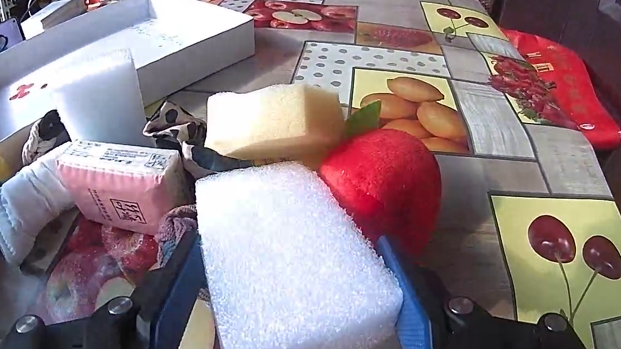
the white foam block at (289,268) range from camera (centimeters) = 10.0
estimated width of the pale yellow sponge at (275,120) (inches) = 1.3
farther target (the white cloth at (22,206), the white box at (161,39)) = white box
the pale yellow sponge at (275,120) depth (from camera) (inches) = 5.3
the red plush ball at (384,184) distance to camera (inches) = 5.5
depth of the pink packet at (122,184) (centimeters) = 15.9
